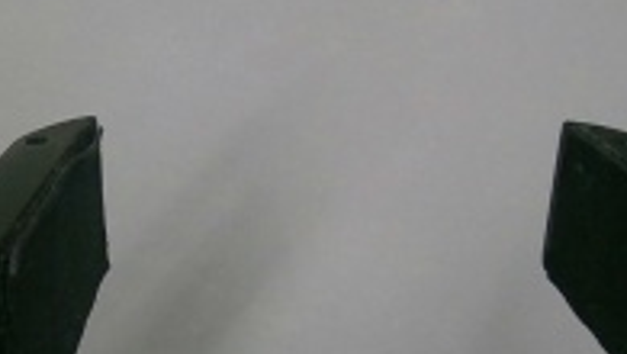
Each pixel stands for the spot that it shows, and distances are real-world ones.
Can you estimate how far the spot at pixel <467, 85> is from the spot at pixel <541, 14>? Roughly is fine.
38 millimeters
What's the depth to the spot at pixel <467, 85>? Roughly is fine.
195 millimeters
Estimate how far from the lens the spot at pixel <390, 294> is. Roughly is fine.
167 millimeters
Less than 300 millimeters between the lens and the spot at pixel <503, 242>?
Yes
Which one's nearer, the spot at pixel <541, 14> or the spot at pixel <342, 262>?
The spot at pixel <342, 262>
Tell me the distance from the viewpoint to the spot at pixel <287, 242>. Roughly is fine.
165 millimeters
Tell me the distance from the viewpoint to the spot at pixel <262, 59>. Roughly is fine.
181 millimeters
